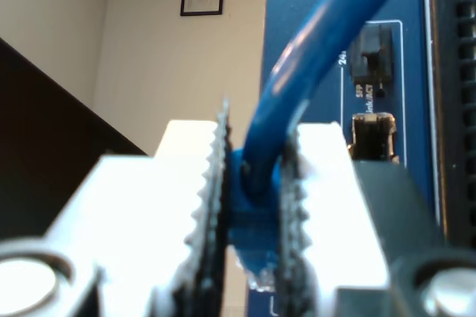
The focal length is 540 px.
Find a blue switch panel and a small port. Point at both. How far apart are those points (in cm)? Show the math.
Blue switch panel: at (414, 106), depth ≈ 15.8 cm
Small port: at (374, 137), depth ≈ 16.0 cm
Gap in the image plane ≈ 1.4 cm
Depth gap = 16.0 − 15.8 = 0.2 cm
Distance = √(gap in the image plane² + depth gap²) = √(1.4² + 0.2²) = 1.4 cm
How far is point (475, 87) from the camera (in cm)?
14.6
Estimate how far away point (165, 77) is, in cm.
448.2
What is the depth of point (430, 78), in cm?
15.4
